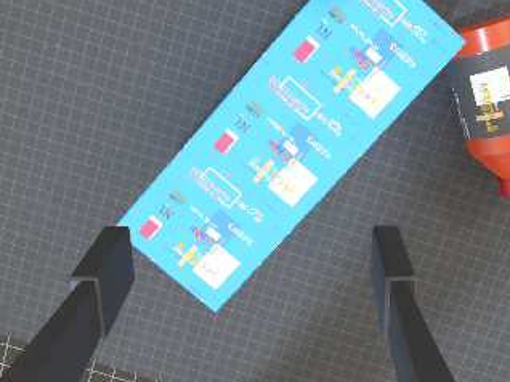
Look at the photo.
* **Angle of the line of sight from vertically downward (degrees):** 15
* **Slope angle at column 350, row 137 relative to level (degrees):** 0
